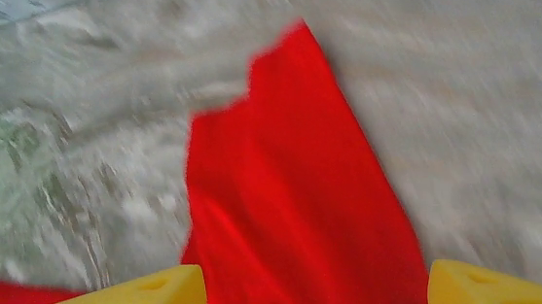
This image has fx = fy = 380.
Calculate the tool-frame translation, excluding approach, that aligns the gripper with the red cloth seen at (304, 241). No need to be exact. To line the gripper up with the red cloth seen at (304, 241) in its own frame, it should move 1 centimetre left and 8 centimetres down.
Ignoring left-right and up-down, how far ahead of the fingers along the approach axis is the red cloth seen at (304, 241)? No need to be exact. The red cloth seen at (304, 241) is 11 centimetres ahead.
